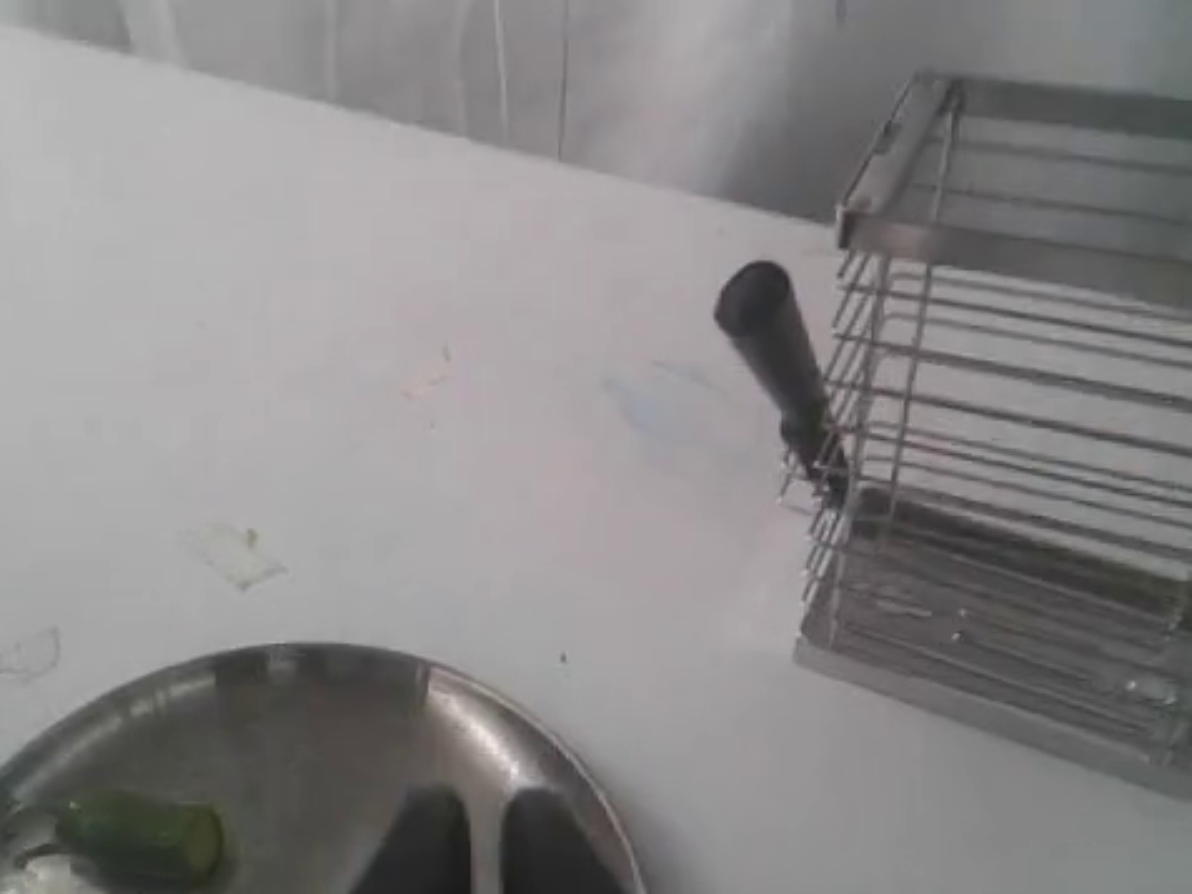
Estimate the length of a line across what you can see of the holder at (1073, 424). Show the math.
True size ≈ 24.9 cm
Edges: (992, 81), (992, 732)
Size in the image = 732 - 81 = 651 px
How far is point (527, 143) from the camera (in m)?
0.923
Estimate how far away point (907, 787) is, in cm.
48.5
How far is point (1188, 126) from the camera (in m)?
0.391
